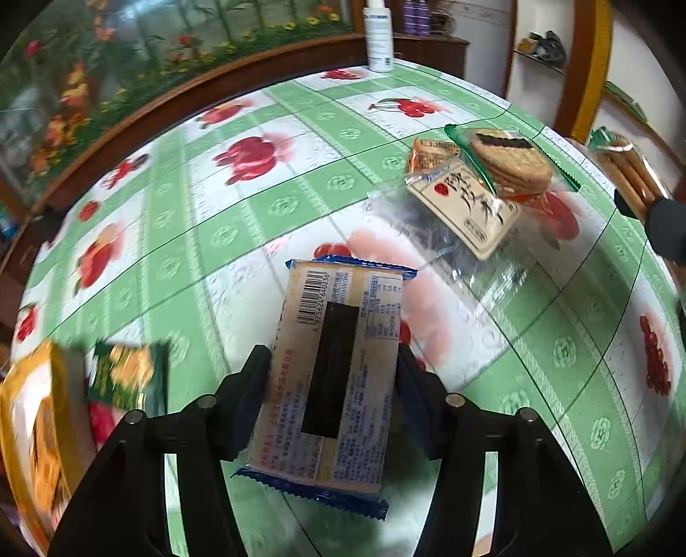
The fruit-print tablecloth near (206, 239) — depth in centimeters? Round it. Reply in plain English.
The depth of the fruit-print tablecloth near (206, 239) is 18 centimetres.

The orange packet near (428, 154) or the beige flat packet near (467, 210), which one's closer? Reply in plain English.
In the comparison between the beige flat packet near (467, 210) and the orange packet near (428, 154), the closer to the camera is the beige flat packet.

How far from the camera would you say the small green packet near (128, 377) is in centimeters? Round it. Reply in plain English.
The small green packet near (128, 377) appears at a camera distance of 12 centimetres.

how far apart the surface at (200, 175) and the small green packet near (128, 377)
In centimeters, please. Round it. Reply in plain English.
As the crow flies, the surface at (200, 175) to the small green packet near (128, 377) is 20 centimetres.

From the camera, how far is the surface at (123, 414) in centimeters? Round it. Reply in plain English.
The camera is separated from the surface at (123, 414) by 12 centimetres.

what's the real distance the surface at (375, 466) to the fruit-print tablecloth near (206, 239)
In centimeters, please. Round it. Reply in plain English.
Measured point to point, the surface at (375, 466) and the fruit-print tablecloth near (206, 239) are 18 centimetres apart.

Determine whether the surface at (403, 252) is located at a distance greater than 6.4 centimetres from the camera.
yes

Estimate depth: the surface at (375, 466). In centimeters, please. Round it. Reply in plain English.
Along the camera's viewing axis, the surface at (375, 466) is 8 centimetres out.

